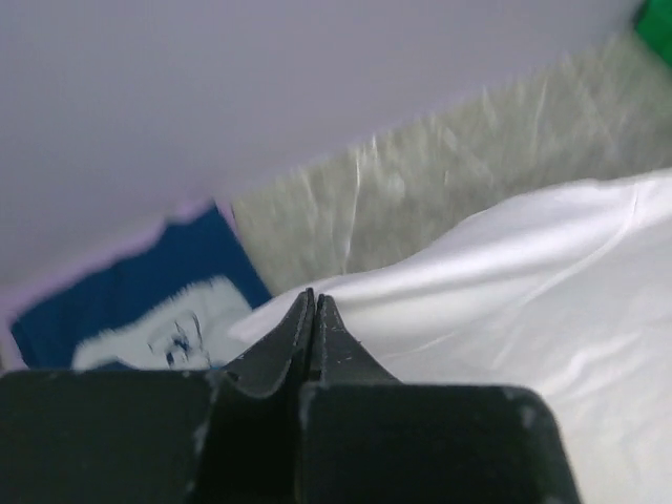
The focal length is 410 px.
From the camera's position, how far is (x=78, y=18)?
236mm

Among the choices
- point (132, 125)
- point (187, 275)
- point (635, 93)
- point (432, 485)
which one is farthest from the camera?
point (635, 93)

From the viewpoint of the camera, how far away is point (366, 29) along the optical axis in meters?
0.361

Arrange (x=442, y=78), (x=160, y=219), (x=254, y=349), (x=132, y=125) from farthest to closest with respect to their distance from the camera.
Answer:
(x=442, y=78)
(x=160, y=219)
(x=132, y=125)
(x=254, y=349)

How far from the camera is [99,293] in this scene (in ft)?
1.332

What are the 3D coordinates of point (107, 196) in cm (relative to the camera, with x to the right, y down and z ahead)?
(-21.3, -5.4, 38.3)

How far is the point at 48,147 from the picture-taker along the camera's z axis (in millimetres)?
303

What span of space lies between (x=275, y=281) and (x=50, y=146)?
0.243 metres

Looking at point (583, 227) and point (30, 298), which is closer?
point (583, 227)

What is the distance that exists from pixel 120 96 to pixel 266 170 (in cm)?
20.0

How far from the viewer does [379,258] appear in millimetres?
481

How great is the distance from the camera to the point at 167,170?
15.46 inches

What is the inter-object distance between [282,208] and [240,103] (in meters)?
0.155

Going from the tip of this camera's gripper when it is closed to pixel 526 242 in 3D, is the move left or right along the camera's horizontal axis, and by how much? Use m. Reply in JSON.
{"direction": "right", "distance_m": 0.143}

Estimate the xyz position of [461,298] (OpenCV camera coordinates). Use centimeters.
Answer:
(9.2, 3.2, 29.6)

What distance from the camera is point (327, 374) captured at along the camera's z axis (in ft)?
0.253

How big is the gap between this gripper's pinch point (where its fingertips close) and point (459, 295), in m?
0.175

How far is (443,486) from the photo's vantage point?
1.13 inches

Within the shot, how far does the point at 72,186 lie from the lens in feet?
1.147

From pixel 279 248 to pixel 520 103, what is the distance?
397 millimetres

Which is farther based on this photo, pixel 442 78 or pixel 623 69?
pixel 623 69

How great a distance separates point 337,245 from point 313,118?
144 millimetres

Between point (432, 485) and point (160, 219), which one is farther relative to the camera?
point (160, 219)

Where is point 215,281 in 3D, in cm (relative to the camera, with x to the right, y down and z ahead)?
(-11.8, 2.7, 40.9)

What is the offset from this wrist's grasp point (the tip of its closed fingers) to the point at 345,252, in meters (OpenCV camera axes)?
(0.019, -0.020, 0.332)

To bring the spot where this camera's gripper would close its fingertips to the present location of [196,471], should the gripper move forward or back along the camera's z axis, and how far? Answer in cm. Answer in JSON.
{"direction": "back", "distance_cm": 11.7}

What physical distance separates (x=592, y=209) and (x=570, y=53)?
440 millimetres
